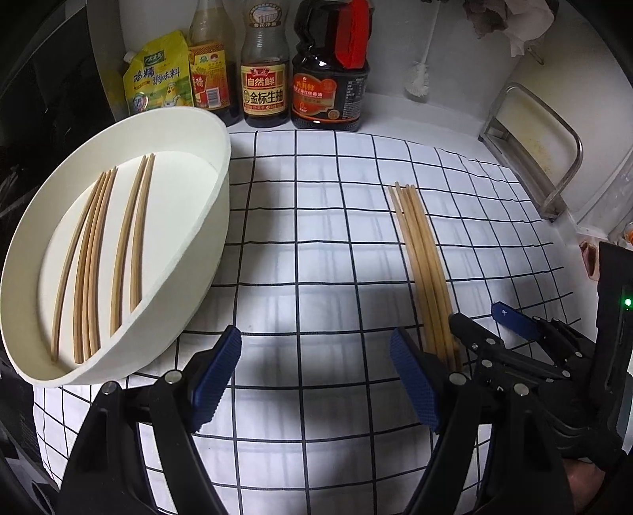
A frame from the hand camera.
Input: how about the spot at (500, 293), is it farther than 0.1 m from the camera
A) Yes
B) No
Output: A)
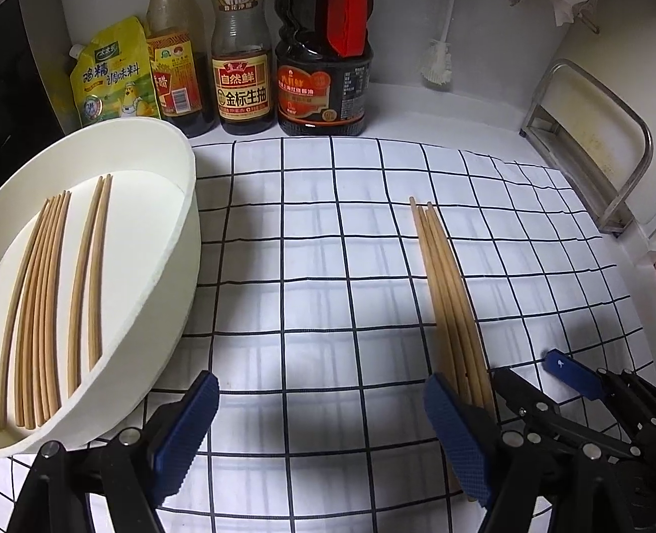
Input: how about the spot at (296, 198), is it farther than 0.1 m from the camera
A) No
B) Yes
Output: B)
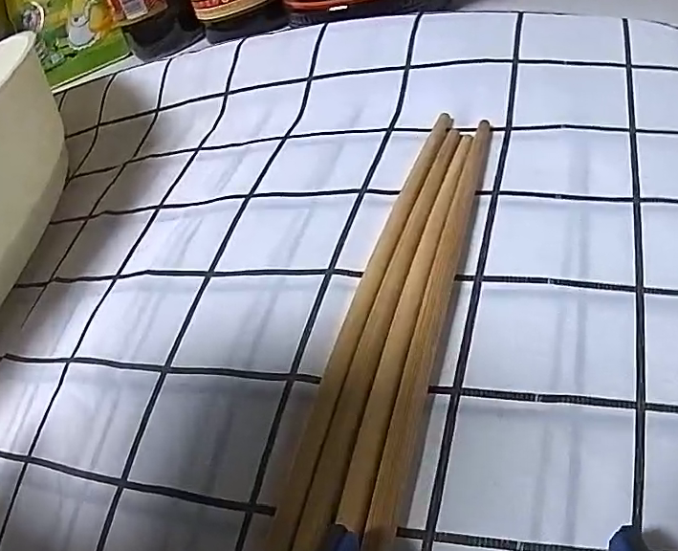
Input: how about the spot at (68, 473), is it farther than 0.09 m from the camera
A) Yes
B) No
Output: A)
